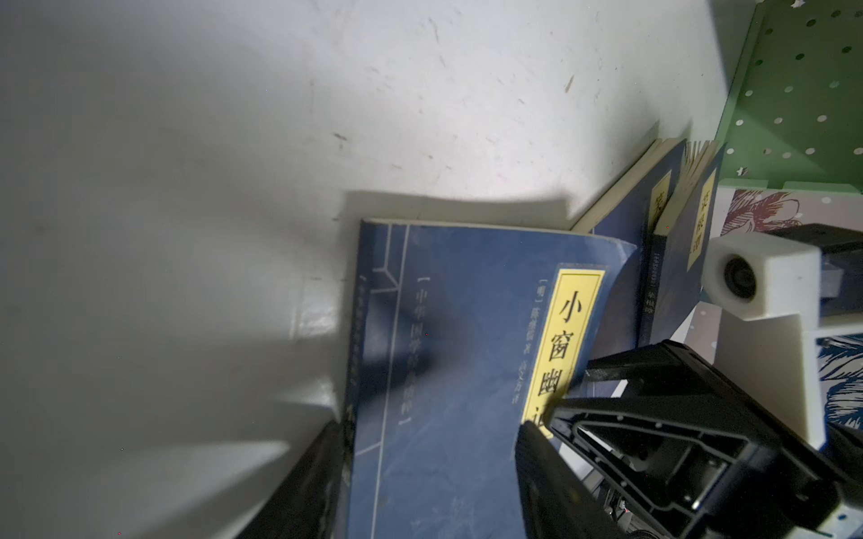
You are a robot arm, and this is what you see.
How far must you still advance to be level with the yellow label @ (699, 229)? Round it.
20 centimeters
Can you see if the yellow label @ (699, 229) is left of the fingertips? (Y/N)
N
